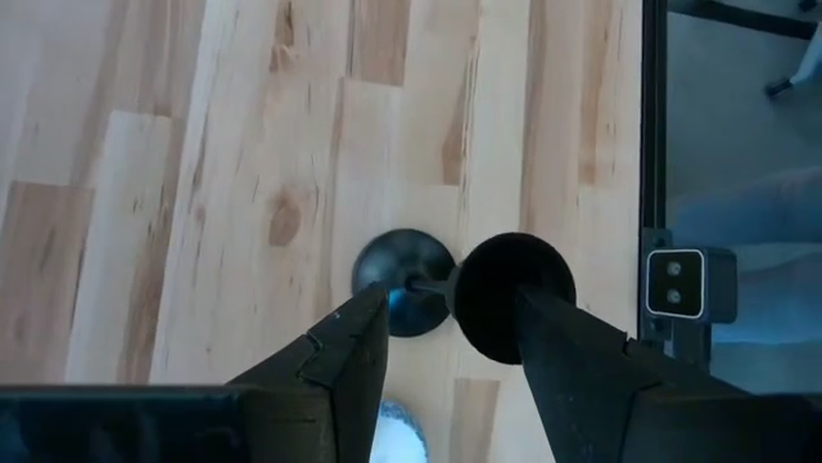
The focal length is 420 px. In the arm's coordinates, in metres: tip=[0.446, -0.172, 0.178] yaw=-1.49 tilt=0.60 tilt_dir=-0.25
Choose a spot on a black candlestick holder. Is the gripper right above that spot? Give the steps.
Black candlestick holder: pixel (501, 261)
Spot straight below the gripper: (452, 308)
Offset right in the image ≈ 0.013 m
Offset up in the image ≈ 0.012 m
Image right, in the arm's axes = (cos(yaw), sin(yaw)) = (cos(-1.49), sin(-1.49)) = (0.081, -0.997)
Image up, in the arm's axes = (-sin(yaw), cos(yaw)) = (0.997, 0.081)
Move = offset right × image right + offset up × image up = 0.013 × (0.081, -0.997) + 0.012 × (0.997, 0.081) = (0.013, -0.012) m
Target = tip + move = (0.446, -0.172) + (0.013, -0.012) = (0.459, -0.184) m
Distance to move = √(0.013² + (-0.012)²) = 0.018 m
Lined up (within 0.02 m)? 0.018 < 0.02, so yes
